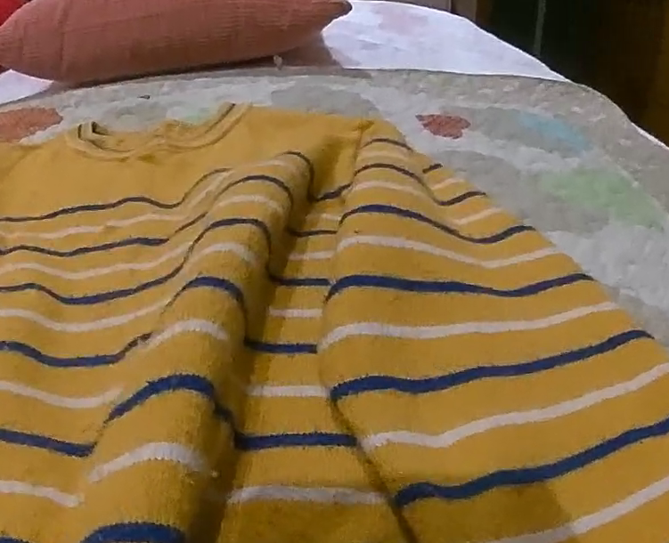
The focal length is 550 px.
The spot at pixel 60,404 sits 162 mm from the camera.
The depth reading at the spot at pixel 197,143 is 359 mm.
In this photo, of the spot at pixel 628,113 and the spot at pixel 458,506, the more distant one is the spot at pixel 628,113.
